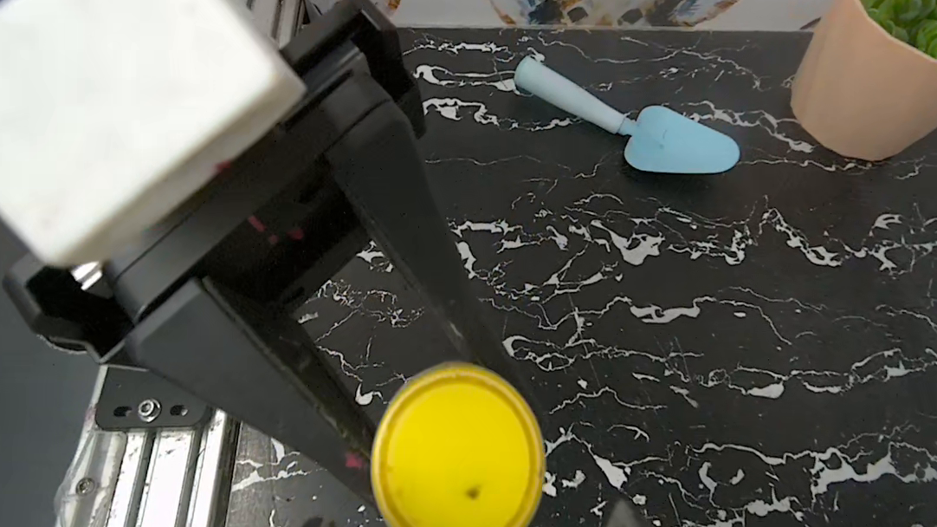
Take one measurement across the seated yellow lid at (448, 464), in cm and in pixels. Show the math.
Actual size: about 3.4 cm
Opposite edges: (371, 464), (545, 464)
Size in the image = 545 - 371 = 174 px
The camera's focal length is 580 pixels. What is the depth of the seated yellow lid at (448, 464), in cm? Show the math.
Distance from the camera = focal length * actual size / size in the image = 580 * 3.4 / 174 = 11.3 cm
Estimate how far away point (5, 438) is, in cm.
36.7
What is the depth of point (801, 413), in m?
0.402
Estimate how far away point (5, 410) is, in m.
0.376
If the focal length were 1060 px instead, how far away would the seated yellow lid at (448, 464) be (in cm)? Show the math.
Distance from the camera = focal length * actual size / size in the image = 1060 * 3.4 / 174 = 20.7 cm
